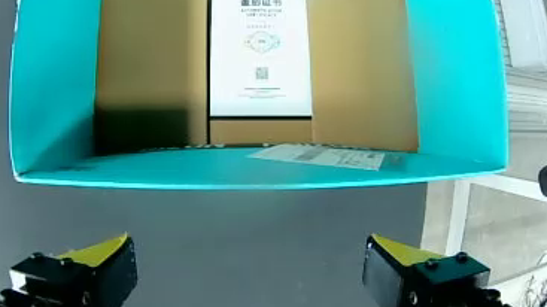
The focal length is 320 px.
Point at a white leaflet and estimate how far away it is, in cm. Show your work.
Pixel: (258, 46)
Endpoints: (209, 49), (307, 49)
Apparent size = 307 - 209 = 98 px
Real size ~ 11.2 cm
Distance = focal length * real size / apparent size = 320 * 11.2 / 98 = 36.6 cm
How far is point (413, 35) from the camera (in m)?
0.34
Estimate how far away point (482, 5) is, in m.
0.21
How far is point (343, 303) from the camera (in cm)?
35.3
